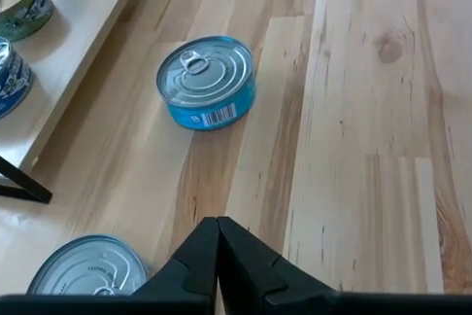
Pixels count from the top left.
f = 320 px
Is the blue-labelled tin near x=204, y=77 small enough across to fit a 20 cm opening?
Yes.
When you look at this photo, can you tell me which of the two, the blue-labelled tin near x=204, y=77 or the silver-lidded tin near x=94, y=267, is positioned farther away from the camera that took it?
The blue-labelled tin.
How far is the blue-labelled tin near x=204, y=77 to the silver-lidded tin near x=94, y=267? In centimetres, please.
17.2 cm.
